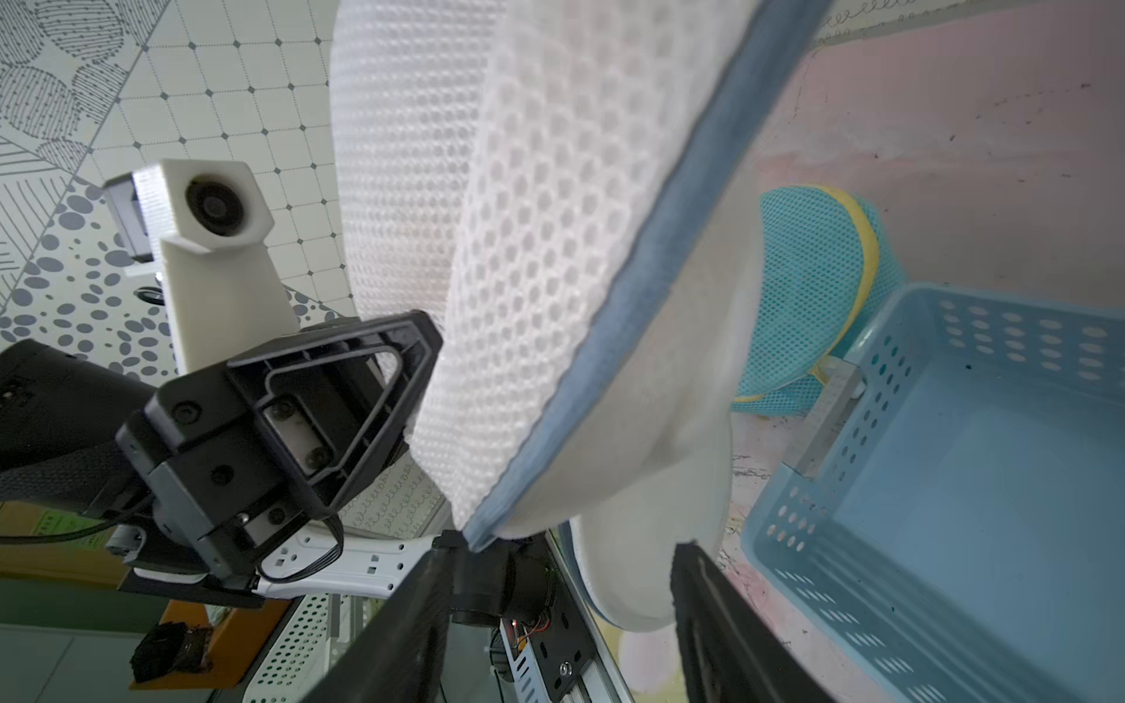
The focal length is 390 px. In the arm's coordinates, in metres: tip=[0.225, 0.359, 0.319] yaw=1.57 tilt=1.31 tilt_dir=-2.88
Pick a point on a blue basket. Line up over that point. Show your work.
Blue basket: at (974, 487)
Going straight down, the gripper lands at: (882, 675)
Gap right in the picture ≈ 0.097 m
Gap up in the picture ≈ 0.087 m
Picture right, in the arm's axes = (cos(yaw), sin(yaw)) = (cos(1.57), sin(1.57)) = (0.001, 1.000)
Picture up, in the arm's axes = (-sin(yaw), cos(yaw)) = (-1.000, 0.001)
Move = gap right × picture right + gap up × picture up = 0.097 × (0.001, 1.000) + 0.087 × (-1.000, 0.001) = (-0.087, 0.097) m
Target = tip + move = (0.225, 0.359) + (-0.087, 0.097) = (0.138, 0.456) m
Distance to move = √((-0.087)² + 0.097²) = 0.130 m
Lined up to begin with (within 0.02 m)? 0.130 ≥ 0.02, so no
